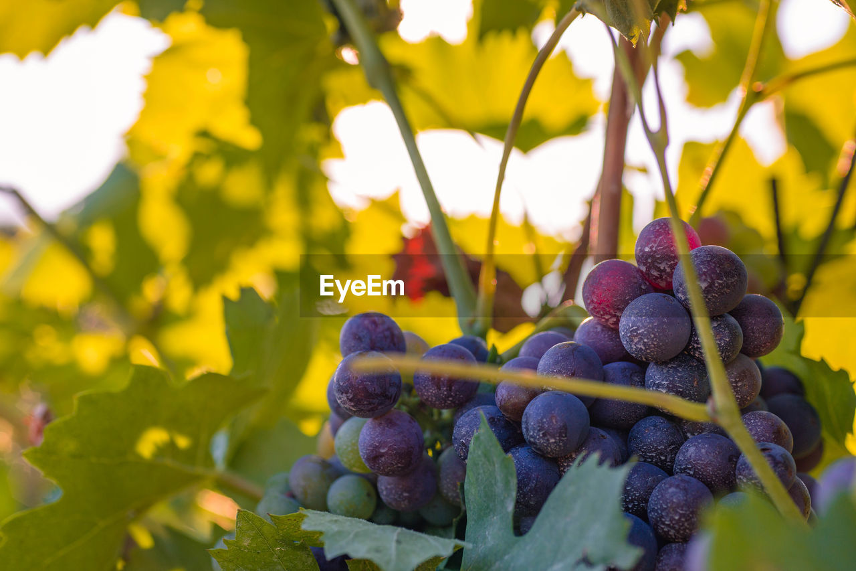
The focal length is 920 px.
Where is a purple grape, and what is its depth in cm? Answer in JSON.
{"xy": [714, 278], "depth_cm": 20.8}
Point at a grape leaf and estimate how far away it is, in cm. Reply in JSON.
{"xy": [262, 548], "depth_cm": 22.5}
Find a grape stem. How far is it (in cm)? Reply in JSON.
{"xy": [699, 310], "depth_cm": 18.3}
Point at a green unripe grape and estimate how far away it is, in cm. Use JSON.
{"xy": [350, 445], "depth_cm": 24.8}
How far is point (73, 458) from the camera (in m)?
0.28
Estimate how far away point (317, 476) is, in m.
0.26
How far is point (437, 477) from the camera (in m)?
0.24
